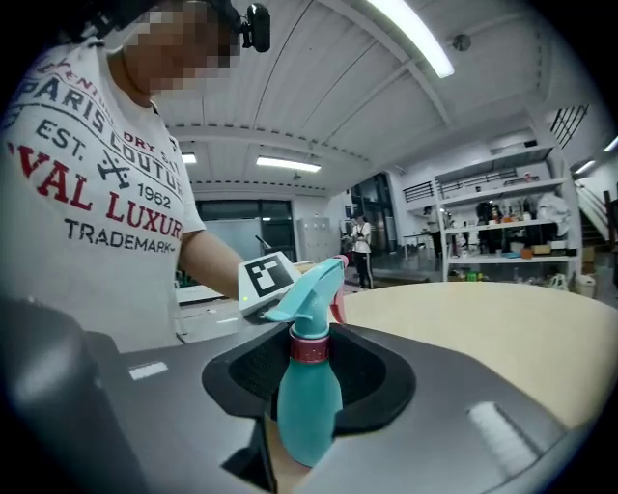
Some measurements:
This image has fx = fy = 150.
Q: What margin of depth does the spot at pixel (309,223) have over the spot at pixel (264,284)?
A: 3.64 m, approximately.
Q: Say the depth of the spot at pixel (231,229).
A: Estimated at 3.65 m.
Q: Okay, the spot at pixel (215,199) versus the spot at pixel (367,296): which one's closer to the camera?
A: Should be the spot at pixel (367,296).
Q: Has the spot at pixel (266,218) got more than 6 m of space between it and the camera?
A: No
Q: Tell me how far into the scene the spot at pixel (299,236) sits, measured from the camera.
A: Somewhere near 4.04 m.
